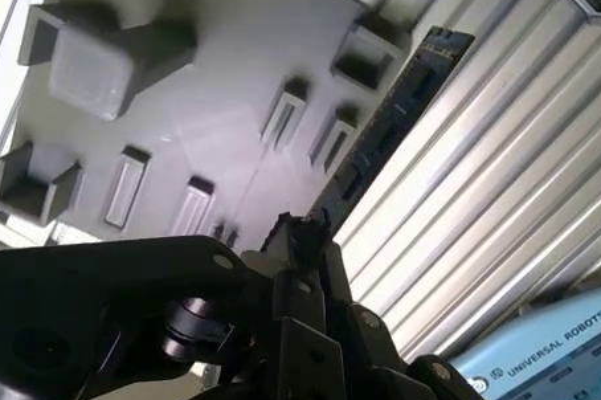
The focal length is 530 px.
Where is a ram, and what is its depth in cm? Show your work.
Location: (396, 107)
Endpoints: (323, 219), (455, 30)
Span in the image = sqrt((455 - 323)^2 + (219 - 30)^2) = 231 px
Real span: about 6.1 cm
Distance = focal length * real span / span in the image = 530 * 6.1 / 231 = 14.0 cm
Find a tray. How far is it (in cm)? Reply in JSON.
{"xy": [199, 68], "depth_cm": 32.1}
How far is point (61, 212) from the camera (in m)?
0.356
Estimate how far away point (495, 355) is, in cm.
38.5
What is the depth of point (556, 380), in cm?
40.0
